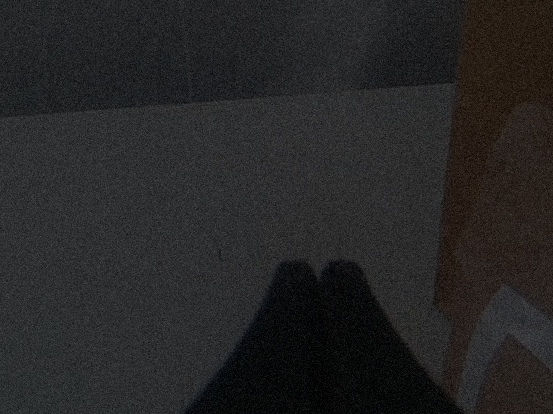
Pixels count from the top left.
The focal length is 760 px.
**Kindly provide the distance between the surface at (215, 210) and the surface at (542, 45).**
29.7 cm

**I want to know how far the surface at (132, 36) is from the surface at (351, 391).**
76.3 cm

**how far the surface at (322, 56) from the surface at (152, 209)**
35.8 cm

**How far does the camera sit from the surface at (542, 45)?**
33.2 cm

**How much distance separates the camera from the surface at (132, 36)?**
80.1 cm

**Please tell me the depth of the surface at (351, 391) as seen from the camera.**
8.3 cm

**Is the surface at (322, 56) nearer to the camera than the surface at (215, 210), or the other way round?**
The surface at (215, 210)

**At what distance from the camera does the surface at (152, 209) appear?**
56.9 cm

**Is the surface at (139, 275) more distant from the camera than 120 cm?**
No

